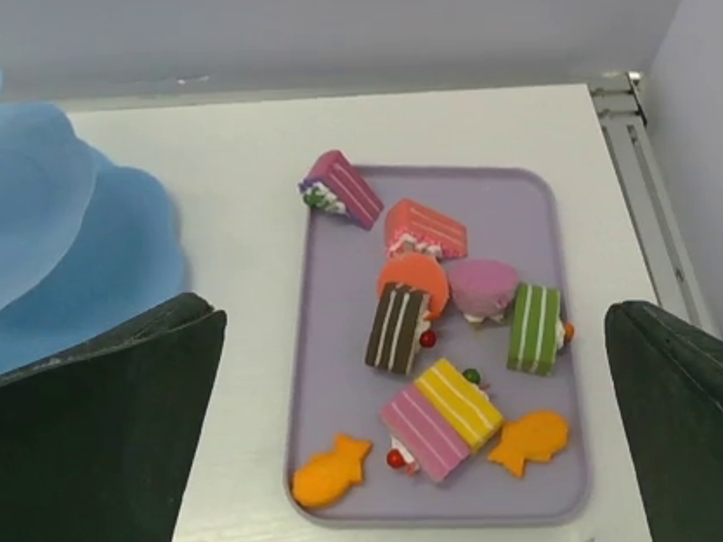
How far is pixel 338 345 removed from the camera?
54.9 cm

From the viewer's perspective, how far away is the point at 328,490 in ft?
1.580

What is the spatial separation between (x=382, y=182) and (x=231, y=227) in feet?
0.460

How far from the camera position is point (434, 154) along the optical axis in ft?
2.090

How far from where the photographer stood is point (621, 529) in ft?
1.562

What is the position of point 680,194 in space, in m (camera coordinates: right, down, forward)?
(0.317, -0.075, 0.646)

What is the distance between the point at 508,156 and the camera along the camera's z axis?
2.084 feet

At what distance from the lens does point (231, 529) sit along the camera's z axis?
1.609ft

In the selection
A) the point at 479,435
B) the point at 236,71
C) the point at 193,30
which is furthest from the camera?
the point at 236,71

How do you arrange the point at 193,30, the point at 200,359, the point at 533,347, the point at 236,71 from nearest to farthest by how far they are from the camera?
the point at 200,359, the point at 533,347, the point at 193,30, the point at 236,71

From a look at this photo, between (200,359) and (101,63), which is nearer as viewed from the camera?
(200,359)

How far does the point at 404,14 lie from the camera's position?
24.79 inches

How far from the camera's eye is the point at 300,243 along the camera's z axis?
59.7 cm

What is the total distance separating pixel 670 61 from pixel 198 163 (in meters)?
0.474

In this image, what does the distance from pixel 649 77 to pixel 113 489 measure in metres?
0.720

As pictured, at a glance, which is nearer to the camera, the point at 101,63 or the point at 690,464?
the point at 690,464

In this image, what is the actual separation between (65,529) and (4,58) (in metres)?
0.696

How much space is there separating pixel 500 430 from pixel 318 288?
186mm

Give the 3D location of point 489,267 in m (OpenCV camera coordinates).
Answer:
(0.104, -0.003, 0.543)

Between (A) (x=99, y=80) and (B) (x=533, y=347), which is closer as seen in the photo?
(B) (x=533, y=347)

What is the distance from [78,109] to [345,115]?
260 mm

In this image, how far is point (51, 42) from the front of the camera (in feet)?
2.143

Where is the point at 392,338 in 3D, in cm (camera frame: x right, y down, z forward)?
(2.4, 5.0, 51.4)
